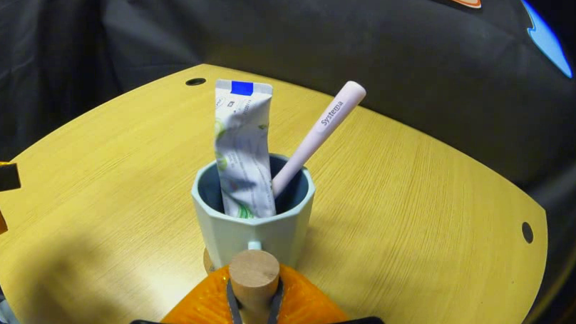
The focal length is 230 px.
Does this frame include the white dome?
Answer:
no
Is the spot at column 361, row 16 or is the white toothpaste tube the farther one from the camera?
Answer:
the spot at column 361, row 16
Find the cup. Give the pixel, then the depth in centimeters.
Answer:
column 254, row 225, 10 cm
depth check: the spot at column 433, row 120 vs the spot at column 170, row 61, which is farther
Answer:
the spot at column 170, row 61
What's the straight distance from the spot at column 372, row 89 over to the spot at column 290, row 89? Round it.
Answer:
about 18 cm
